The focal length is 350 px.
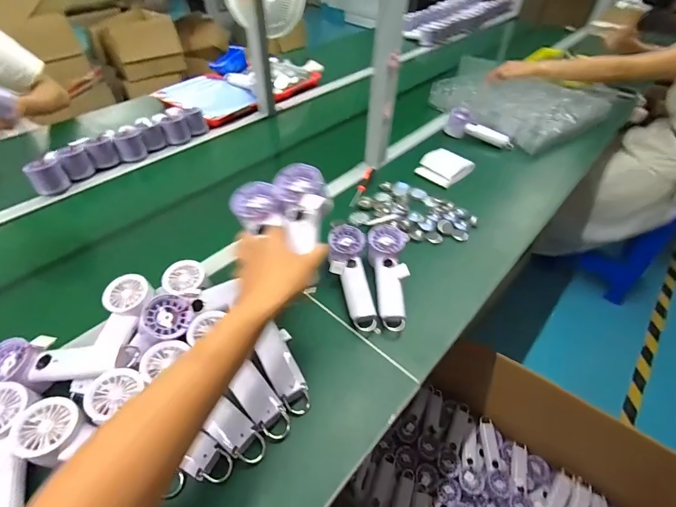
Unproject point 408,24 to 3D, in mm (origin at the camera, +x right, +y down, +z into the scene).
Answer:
(350, -1137, 1721)

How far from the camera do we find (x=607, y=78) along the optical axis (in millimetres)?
1004

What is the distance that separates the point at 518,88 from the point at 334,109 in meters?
0.576

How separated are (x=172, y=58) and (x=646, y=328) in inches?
119.83

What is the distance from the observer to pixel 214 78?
119.3 cm

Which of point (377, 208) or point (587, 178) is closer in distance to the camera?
point (377, 208)

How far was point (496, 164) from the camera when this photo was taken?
3.097ft

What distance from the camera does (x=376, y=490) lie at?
89.5 cm

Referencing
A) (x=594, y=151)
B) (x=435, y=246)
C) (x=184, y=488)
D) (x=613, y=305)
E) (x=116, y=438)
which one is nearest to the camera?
(x=116, y=438)

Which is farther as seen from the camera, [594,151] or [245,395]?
[594,151]

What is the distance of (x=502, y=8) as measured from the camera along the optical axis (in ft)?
6.077

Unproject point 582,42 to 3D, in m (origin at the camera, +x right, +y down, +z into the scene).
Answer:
(1.042, -0.900, 1.475)

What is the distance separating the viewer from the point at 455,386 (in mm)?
1068

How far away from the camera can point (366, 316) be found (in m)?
0.554

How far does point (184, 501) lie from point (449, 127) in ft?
3.338

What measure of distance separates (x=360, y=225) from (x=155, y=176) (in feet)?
1.976

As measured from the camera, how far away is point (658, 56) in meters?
0.928

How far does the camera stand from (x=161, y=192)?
96.2 cm

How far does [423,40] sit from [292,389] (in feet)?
5.298

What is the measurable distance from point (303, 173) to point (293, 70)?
88.2 cm

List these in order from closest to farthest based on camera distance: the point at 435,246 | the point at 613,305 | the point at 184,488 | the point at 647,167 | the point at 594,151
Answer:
the point at 184,488 < the point at 435,246 < the point at 594,151 < the point at 647,167 < the point at 613,305

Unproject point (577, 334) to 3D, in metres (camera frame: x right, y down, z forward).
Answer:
(0.967, 0.327, 1.395)
